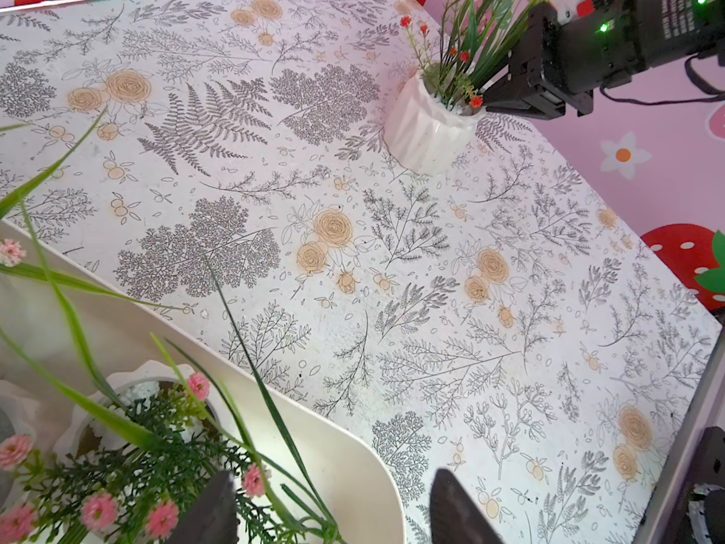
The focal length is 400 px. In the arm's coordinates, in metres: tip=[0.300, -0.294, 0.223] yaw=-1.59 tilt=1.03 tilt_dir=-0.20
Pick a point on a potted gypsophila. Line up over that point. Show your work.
Potted gypsophila: pixel (461, 57)
Where the gripper would land: (250, 500)
Gap right in the picture ≈ 0.148 m
Gap up in the picture ≈ 0.339 m
Picture right, in the arm's axes = (cos(yaw), sin(yaw)) = (cos(-1.59), sin(-1.59)) = (-0.019, -1.000)
Picture up, in the arm's axes = (-sin(yaw), cos(yaw)) = (1.000, -0.019)
Move = gap right * picture right + gap up * picture up = 0.148 * (-0.019, -1.000) + 0.339 * (1.000, -0.019) = (0.336, -0.154) m
Target = tip + move = (0.300, -0.294) + (0.336, -0.154) = (0.636, -0.448) m
Distance to move = sqrt(0.336^2 + (-0.154)^2) = 0.370 m
Lined up to begin with (within 0.02 m)? 0.370 >= 0.02, so no
